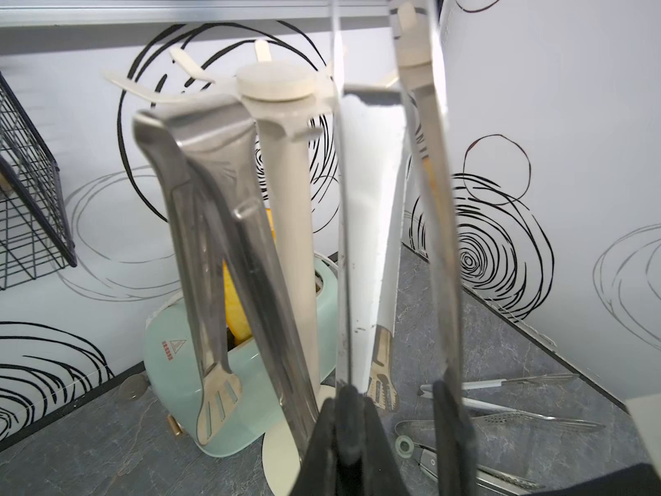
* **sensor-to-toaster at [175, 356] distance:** 286 mm
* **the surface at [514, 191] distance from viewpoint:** 460 mm
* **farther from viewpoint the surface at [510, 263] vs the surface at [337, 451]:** The surface at [510, 263]
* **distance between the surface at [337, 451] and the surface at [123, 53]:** 375 mm
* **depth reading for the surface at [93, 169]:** 322 mm
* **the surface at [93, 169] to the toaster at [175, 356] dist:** 214 mm
